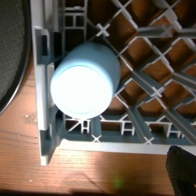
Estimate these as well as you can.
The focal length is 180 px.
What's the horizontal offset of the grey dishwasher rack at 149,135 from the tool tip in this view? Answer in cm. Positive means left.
-7.4

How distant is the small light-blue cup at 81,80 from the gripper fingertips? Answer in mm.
73

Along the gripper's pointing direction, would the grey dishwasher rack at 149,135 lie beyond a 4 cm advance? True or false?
True.

